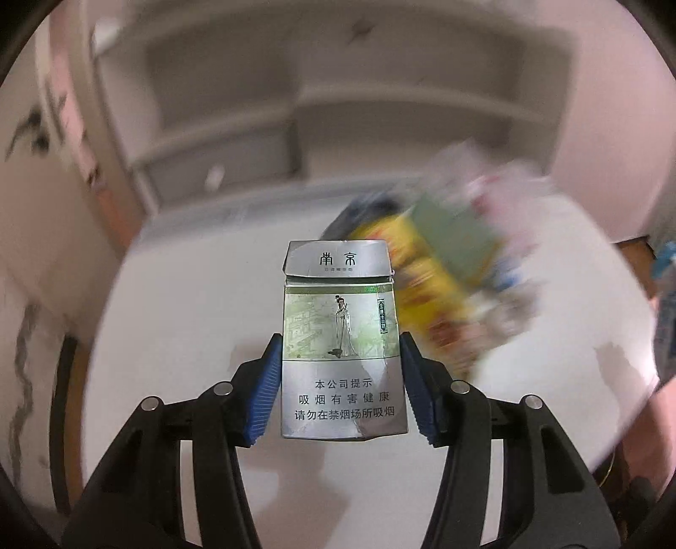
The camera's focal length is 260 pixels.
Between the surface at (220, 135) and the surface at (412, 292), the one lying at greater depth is the surface at (220, 135).
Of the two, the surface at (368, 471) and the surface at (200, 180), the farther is the surface at (200, 180).
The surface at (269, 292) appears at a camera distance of 22.9 cm.
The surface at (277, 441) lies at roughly 14.7 cm from the camera.
